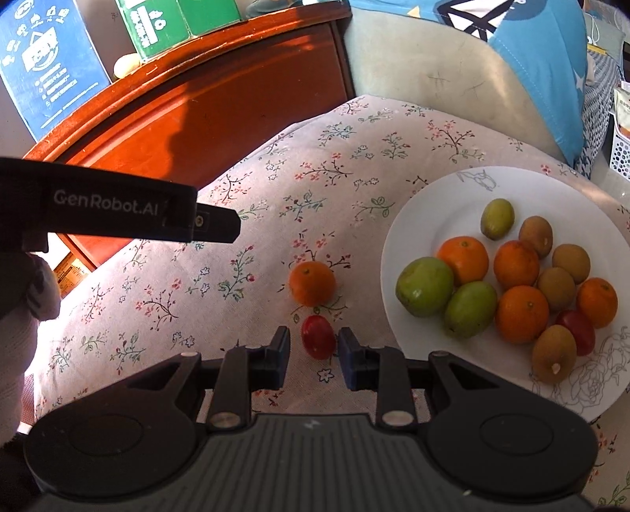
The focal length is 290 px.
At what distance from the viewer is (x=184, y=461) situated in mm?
41

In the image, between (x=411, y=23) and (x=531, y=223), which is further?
(x=411, y=23)

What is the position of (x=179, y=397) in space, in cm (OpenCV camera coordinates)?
(-3.3, 3.3, 6.3)

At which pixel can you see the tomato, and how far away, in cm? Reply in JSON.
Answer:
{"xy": [317, 336], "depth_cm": 16.3}

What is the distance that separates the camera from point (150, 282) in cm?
25.5

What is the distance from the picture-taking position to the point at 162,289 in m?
0.245

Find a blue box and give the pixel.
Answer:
[48, 66]

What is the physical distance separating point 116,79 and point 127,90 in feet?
0.430

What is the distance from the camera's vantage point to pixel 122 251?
1.004 ft

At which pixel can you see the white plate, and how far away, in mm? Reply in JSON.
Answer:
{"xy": [433, 205], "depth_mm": 203}

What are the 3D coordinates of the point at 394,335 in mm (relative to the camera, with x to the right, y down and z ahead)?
(50, 42, 166)

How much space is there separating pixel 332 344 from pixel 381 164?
0.611ft

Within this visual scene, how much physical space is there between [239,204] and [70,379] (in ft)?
0.841

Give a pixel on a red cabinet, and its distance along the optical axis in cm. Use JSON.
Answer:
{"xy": [221, 99], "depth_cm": 29.7}

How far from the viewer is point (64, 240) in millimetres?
274

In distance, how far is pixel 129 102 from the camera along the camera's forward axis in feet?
0.763

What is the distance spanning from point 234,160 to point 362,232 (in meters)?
0.219

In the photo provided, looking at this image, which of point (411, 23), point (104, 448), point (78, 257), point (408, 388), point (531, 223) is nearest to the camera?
point (104, 448)

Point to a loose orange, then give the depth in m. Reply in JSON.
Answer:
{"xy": [312, 283], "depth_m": 0.182}

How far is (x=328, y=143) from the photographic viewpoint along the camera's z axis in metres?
0.317

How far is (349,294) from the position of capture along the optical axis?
19.4 cm

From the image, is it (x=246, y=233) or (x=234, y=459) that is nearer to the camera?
(x=234, y=459)
